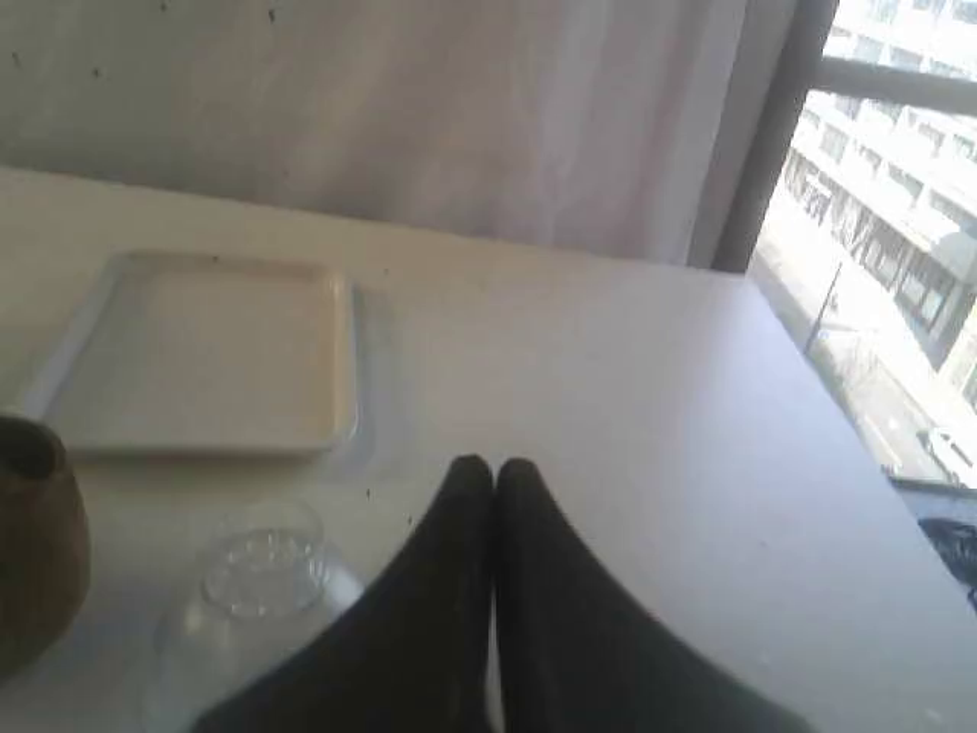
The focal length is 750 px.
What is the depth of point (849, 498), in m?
0.46
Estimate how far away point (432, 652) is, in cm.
6.7
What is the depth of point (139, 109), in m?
0.74
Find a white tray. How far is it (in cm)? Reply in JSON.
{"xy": [208, 351], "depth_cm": 50.2}
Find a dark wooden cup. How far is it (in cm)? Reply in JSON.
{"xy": [32, 533], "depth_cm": 26.9}
